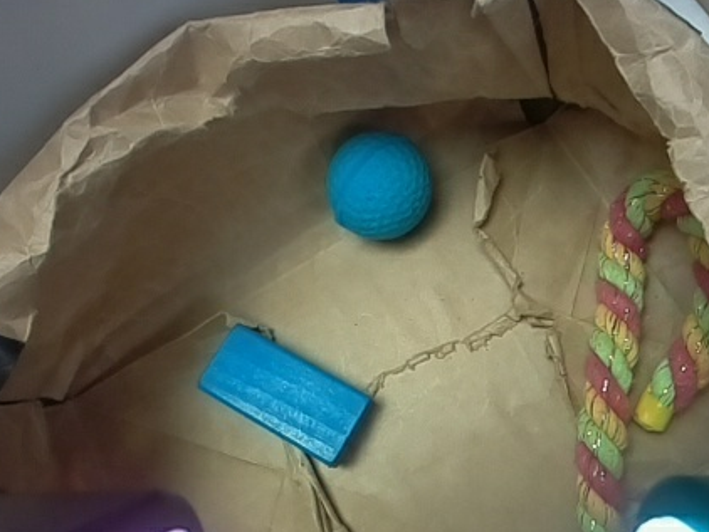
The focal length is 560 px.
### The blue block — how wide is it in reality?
approx. 3.0 cm

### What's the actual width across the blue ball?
approx. 4.1 cm

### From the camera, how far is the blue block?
approx. 21.1 cm

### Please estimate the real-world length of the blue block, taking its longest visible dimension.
approx. 6.3 cm

